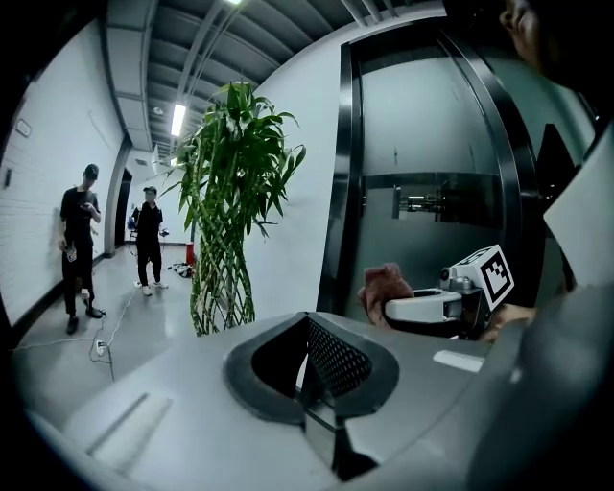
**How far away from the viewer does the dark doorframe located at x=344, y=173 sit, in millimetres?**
About 574 millimetres

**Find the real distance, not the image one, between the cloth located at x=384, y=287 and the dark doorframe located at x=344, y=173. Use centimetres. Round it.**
About 54 centimetres

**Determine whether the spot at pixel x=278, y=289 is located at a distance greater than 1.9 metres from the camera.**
No

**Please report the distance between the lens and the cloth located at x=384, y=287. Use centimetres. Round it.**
About 17 centimetres

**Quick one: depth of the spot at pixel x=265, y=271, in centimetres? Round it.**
About 97 centimetres

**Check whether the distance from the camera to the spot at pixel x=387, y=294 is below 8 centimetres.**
No

